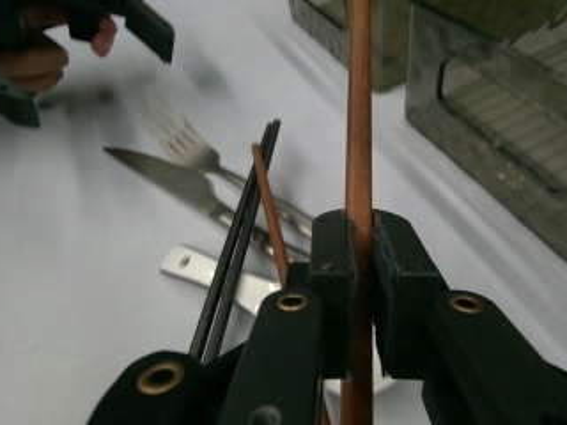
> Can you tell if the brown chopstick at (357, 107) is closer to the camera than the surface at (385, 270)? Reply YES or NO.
NO
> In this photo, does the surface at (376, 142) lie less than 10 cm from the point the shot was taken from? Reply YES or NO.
NO
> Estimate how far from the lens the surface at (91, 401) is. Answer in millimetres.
173 mm
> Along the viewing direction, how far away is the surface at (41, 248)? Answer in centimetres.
23.7 cm
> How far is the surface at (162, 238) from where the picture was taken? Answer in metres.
0.222 m
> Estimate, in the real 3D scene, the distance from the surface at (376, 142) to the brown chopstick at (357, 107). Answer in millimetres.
132 mm
